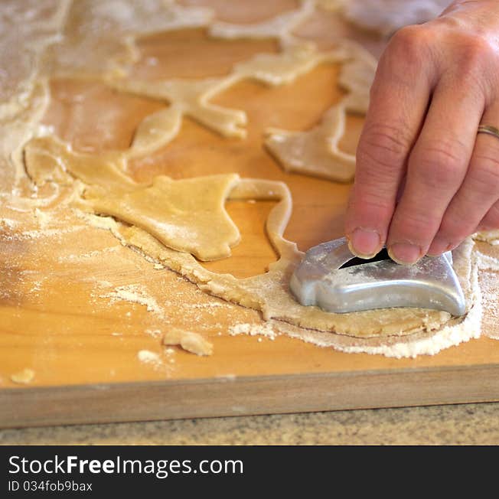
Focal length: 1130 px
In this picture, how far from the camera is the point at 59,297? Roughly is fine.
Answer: About 0.46 m.
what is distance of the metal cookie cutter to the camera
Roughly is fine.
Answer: About 0.45 m.
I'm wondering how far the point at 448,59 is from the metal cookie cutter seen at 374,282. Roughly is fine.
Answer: About 0.09 m.
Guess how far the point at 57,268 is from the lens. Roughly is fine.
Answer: About 0.47 m.
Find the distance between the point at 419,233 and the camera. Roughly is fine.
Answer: About 0.44 m.
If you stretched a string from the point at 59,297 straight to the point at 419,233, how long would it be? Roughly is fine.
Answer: About 0.15 m.
